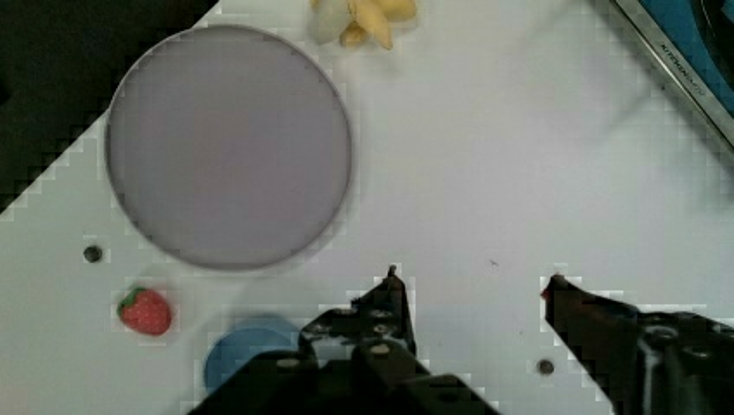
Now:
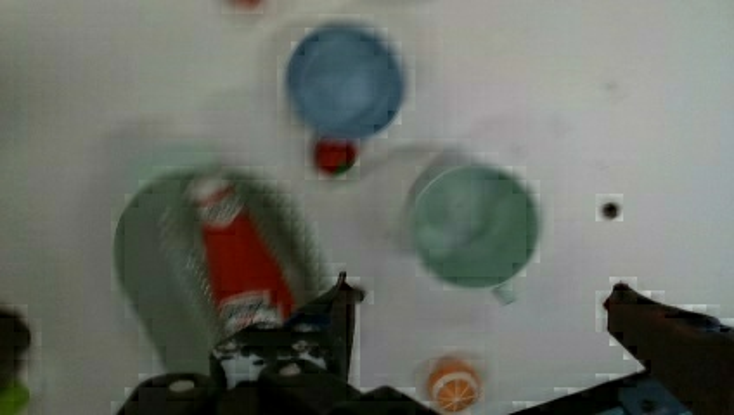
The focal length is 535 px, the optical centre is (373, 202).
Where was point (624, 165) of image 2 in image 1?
out of view
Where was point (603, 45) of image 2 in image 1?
out of view
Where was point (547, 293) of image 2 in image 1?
out of view
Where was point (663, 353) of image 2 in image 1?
on the gripper
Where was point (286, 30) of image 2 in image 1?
out of view
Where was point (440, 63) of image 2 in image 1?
out of view
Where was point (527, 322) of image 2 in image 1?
out of view
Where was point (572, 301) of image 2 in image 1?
out of view
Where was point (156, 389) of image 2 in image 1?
on the gripper
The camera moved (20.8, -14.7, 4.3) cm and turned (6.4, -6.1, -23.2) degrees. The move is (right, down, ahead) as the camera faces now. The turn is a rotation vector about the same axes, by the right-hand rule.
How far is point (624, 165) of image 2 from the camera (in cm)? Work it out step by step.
In image 1: out of view, so can't triangulate
Depth ≈ 52.3 cm
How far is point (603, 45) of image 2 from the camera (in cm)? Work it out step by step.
In image 1: out of view, so can't triangulate
Depth ≈ 54.1 cm
